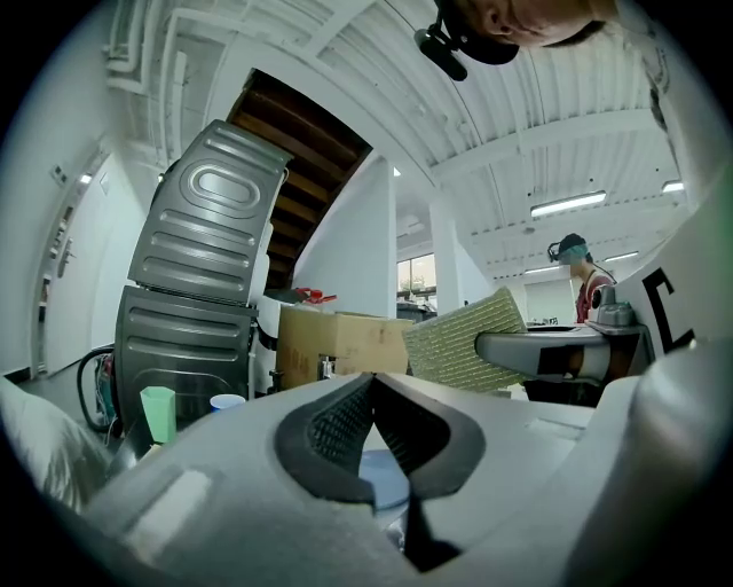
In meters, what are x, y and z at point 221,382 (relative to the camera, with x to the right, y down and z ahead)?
(-0.533, 0.334, 0.470)

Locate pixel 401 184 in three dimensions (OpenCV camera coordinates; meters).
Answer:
(0.414, -1.354, 1.987)

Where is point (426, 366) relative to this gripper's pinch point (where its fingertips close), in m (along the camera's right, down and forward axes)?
(0.052, 0.026, 0.056)

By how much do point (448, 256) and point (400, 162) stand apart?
3.532 ft

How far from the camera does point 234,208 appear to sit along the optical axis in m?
0.561

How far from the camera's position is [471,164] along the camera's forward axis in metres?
1.395

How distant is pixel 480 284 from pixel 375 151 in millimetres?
4456

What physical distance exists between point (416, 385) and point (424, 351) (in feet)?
0.300

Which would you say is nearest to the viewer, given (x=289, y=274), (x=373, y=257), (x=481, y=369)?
(x=481, y=369)

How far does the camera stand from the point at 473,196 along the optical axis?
2.057 meters

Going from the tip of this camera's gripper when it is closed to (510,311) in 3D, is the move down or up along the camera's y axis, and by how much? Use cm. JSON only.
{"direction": "up", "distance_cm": 3.5}

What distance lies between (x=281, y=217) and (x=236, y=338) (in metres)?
1.579

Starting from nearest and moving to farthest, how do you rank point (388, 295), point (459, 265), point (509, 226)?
point (388, 295)
point (459, 265)
point (509, 226)

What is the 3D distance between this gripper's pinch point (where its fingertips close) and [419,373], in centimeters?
8.3

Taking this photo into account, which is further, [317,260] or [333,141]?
[317,260]

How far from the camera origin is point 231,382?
0.497 meters

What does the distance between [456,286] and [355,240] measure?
109.1cm

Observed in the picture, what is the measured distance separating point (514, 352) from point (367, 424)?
0.117 m

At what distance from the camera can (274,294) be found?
128.9cm

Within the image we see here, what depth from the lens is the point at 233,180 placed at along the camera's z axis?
548 mm

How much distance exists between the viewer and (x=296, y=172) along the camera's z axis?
4.700 feet

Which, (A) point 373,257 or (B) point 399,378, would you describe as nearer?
(B) point 399,378

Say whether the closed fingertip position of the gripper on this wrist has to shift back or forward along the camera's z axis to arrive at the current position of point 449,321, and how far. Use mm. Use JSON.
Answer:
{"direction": "forward", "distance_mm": 46}

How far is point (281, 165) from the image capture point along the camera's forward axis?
0.716m

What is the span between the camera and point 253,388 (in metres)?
0.555

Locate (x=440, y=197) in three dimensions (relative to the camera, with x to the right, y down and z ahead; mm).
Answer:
(859, -1112, 1853)

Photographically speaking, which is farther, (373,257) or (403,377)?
(373,257)
